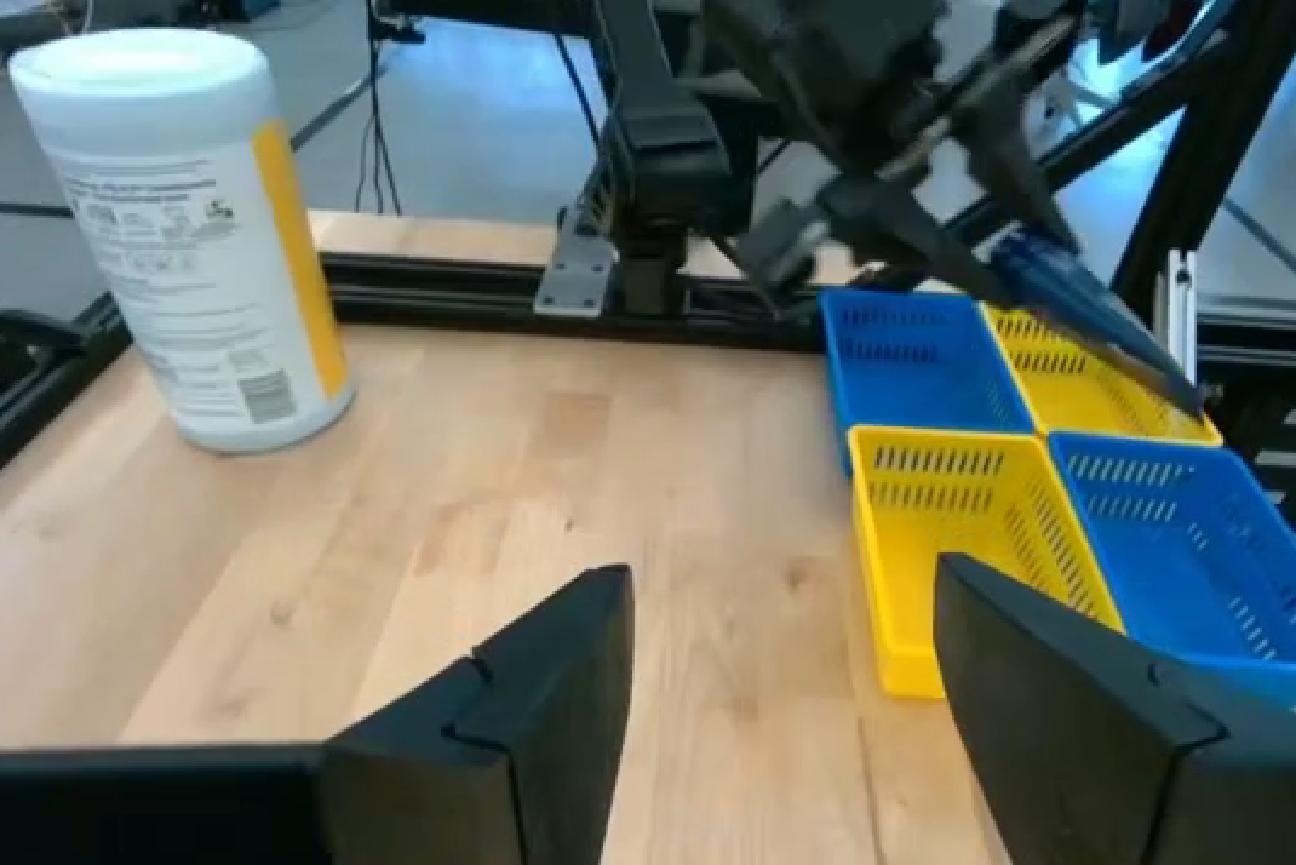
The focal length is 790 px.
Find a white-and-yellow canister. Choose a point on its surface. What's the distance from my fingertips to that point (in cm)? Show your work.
Where the fingertips would meet: at (779, 581), depth ≈ 11.0 cm
White-and-yellow canister: at (180, 231), depth ≈ 37.9 cm
Forward = object depth - fingertip depth = 37.9 - 11.0 = 26.9 cm
Right of the fingertips ≈ -26.7 cm
Down from the fingertips ≈ -12.3 cm
Total distance = √(forward² + right² + down²) = √(26.9² + (-26.7)² + (-12.3)²) = 39.8 cm
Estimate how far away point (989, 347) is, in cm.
51.9
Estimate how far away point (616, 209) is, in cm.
53.9
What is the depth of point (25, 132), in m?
2.81
